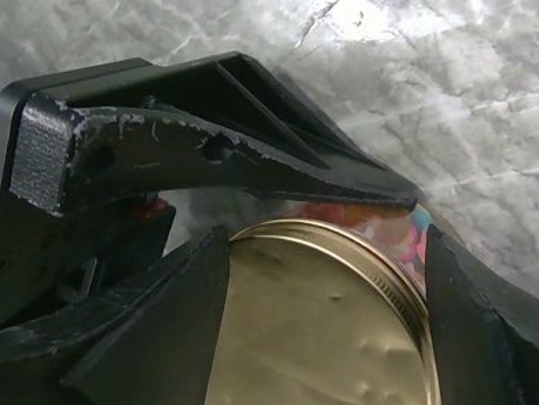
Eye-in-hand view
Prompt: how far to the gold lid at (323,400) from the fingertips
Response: 1.7in

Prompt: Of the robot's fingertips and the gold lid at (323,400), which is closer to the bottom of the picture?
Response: the gold lid at (323,400)

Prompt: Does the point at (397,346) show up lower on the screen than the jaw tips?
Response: yes

